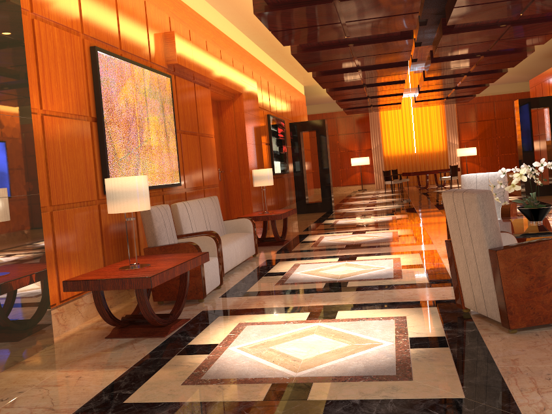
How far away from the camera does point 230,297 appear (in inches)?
228

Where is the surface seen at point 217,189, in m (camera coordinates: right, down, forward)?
(-0.94, -0.28, 9.42)

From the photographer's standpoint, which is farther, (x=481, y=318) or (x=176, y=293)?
(x=176, y=293)

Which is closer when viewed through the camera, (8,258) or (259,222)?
(8,258)

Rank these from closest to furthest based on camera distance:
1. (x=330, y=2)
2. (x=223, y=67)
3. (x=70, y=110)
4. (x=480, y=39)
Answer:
(x=70, y=110), (x=330, y=2), (x=223, y=67), (x=480, y=39)

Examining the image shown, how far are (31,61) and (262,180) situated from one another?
16.7ft

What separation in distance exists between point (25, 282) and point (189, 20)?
18.1 feet

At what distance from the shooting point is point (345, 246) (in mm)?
8652

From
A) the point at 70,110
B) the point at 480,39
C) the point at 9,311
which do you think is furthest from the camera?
the point at 480,39

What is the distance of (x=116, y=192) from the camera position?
14.8ft

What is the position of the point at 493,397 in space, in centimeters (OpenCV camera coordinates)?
(108, 94, 288)

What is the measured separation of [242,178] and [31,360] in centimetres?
705

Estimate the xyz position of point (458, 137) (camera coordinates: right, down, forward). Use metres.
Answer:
(8.24, -3.12, 25.87)

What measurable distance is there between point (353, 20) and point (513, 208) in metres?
3.52

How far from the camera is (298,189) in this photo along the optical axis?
51.6 feet

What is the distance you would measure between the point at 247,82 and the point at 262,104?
1951 mm

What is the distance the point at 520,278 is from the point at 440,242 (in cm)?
445

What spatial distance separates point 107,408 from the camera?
3.22 m

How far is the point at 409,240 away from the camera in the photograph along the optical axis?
872 cm

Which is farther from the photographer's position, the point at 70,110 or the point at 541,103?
the point at 541,103

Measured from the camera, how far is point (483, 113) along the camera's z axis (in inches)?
1006

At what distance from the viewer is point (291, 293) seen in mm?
5741

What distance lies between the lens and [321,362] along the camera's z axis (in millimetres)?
3634
